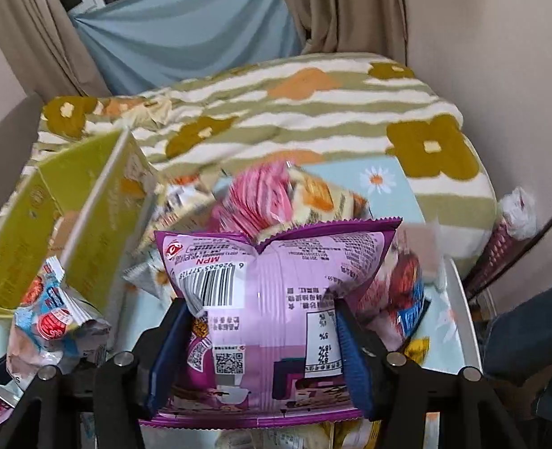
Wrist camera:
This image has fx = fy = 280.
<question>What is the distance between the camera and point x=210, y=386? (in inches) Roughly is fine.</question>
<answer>3 inches</answer>
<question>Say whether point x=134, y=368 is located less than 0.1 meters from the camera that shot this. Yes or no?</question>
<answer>yes</answer>
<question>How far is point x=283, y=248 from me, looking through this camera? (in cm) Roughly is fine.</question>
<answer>11 centimeters</answer>
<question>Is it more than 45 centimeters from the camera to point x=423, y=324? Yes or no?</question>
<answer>no</answer>
